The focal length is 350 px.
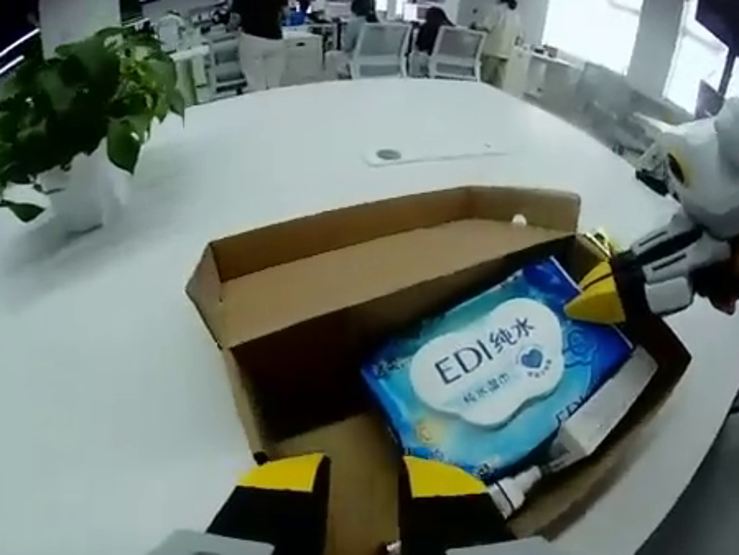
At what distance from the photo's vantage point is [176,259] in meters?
0.353

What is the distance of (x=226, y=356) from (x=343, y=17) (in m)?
3.249

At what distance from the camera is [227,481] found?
0.195 metres

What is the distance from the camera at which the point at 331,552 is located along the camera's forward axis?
0.164 m

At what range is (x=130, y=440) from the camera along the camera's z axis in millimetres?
204

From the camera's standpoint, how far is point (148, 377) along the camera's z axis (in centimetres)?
24.6

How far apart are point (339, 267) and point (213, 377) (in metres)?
0.138

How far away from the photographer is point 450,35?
233.2 centimetres

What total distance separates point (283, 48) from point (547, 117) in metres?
2.276

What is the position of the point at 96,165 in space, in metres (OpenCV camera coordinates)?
(-0.370, -0.160, 0.347)

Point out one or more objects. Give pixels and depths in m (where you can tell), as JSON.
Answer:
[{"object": "white table", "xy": [69, 363], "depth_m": 0.244}, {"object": "blue wipes pack", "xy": [506, 371], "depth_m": 0.198}, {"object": "small tube", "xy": [522, 485], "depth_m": 0.174}, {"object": "potted plant", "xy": [69, 117]}]

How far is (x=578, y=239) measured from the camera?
0.265 m

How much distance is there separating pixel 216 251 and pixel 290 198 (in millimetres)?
171

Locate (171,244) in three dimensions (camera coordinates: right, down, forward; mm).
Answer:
(-240, -43, 373)

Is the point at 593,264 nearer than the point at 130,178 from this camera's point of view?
Yes

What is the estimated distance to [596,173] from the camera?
0.600 m

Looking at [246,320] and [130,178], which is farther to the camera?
[130,178]

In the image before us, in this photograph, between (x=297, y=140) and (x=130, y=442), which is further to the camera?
(x=297, y=140)
